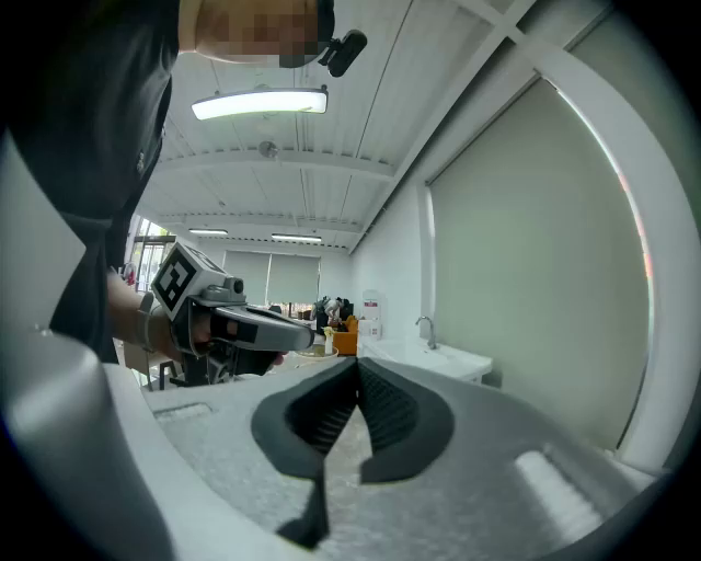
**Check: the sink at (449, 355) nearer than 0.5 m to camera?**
no

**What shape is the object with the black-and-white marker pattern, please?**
It is shaped like a cube.

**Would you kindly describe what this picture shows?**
A fisheye view past dark gripper fingers shows a person in dark clothing using a hand-held device in a bright white room with a sink, ceiling lights and lowered blinds.

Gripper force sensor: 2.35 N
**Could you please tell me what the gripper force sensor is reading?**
The gripper force sensor is reading 2.35 N.

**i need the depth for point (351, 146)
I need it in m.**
1.72 m

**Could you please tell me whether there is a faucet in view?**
Yes, there is a curved faucet on the right side of the room.

